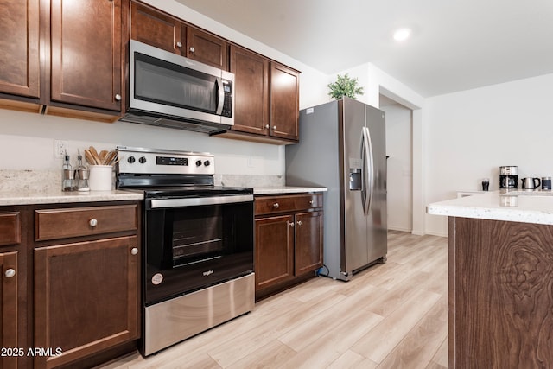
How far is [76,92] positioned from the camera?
1.57 m

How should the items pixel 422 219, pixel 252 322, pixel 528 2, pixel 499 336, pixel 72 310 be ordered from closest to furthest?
pixel 499 336, pixel 72 310, pixel 252 322, pixel 528 2, pixel 422 219

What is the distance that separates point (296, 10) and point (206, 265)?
217 cm

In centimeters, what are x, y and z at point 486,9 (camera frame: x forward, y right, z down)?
(237, 181, -151)

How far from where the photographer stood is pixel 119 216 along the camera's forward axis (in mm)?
1438

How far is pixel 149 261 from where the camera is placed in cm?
152

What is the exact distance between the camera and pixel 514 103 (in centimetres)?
410

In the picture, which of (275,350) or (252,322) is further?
(252,322)

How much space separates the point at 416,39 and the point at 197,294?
312 centimetres

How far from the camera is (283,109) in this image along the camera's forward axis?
275cm

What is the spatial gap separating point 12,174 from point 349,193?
248 cm

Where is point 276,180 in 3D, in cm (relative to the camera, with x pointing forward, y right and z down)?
(311, 0, -5)

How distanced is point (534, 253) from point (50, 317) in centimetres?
187

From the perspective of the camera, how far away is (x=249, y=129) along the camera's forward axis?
2445mm

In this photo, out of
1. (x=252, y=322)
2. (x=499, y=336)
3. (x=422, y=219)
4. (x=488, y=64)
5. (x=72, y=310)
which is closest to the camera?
(x=499, y=336)

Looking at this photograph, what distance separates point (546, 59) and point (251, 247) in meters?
4.23

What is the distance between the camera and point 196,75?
6.61ft

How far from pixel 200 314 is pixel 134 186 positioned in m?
0.97

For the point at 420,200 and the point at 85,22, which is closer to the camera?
the point at 85,22

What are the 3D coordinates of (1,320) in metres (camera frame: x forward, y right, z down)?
(1.15, -1.15, 0.56)

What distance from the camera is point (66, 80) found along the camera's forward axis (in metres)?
1.54

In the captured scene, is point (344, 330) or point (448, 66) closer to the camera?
point (344, 330)

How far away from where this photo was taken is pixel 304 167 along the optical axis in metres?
2.96
